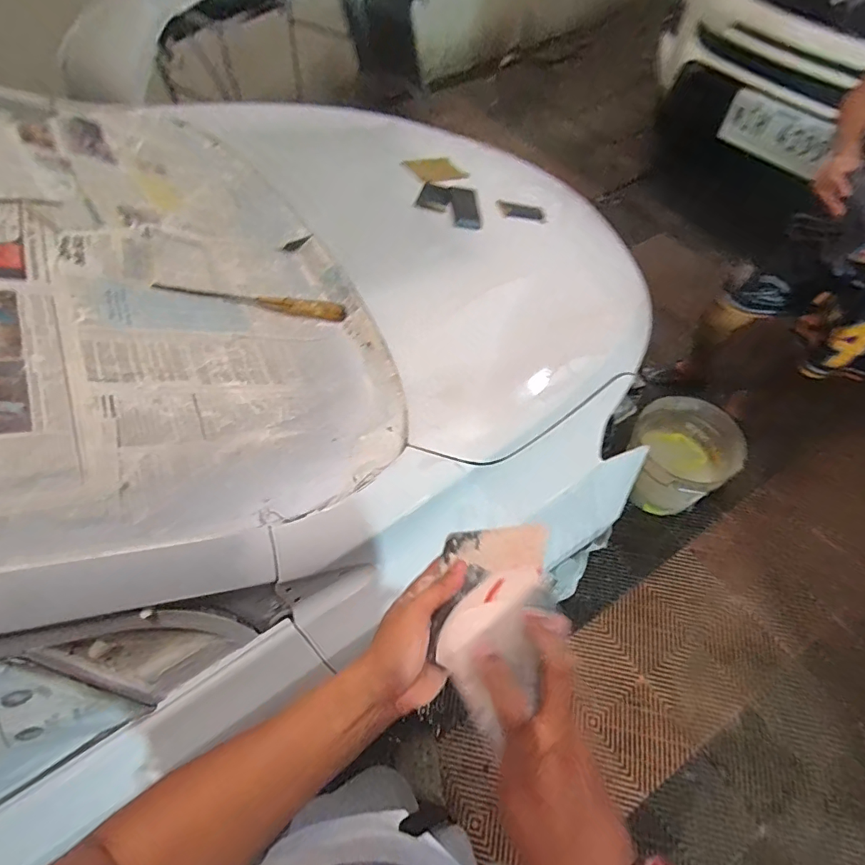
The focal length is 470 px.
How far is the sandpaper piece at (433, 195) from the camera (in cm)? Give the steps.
Opposite edges: (418, 194), (451, 201)
Real span ≈ 7.9 cm
Span in pixels = √((451 - 418)² + (201 - 194)²) = 34 px
Distance from the camera = focal length · real span / span in pixels = 470 · 7.9 / 34 = 109.2 cm
